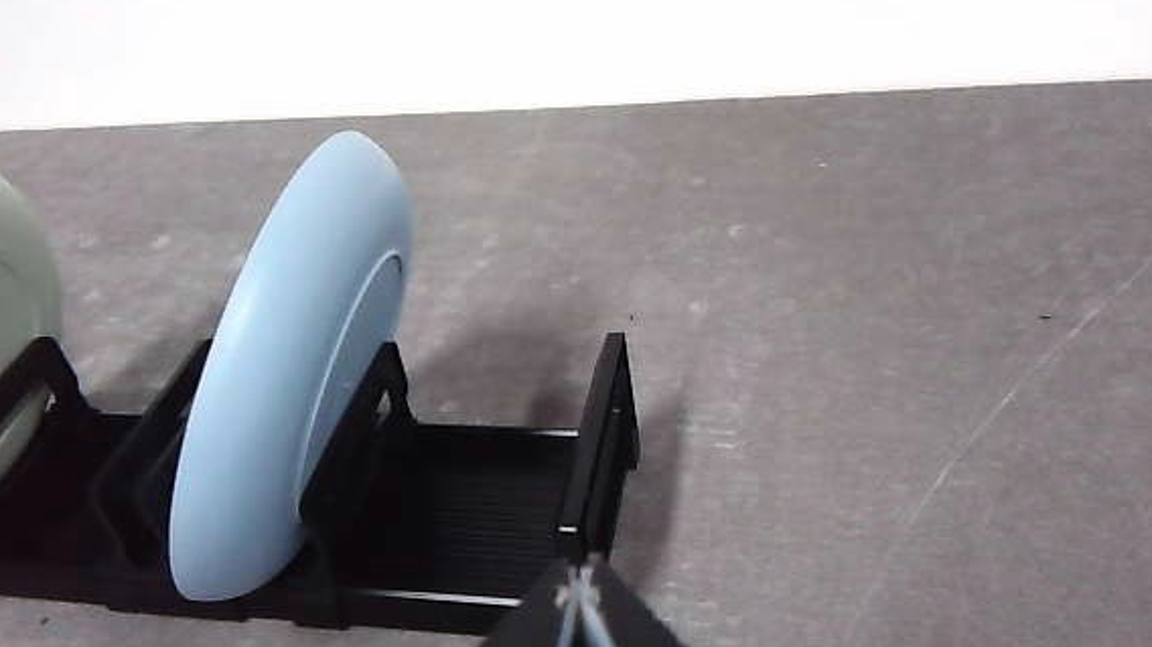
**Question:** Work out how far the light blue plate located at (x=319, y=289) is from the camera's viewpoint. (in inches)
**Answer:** Looks like 11.9 inches.

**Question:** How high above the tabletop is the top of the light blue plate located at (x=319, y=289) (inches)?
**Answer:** Its top is 7.4 inches up.

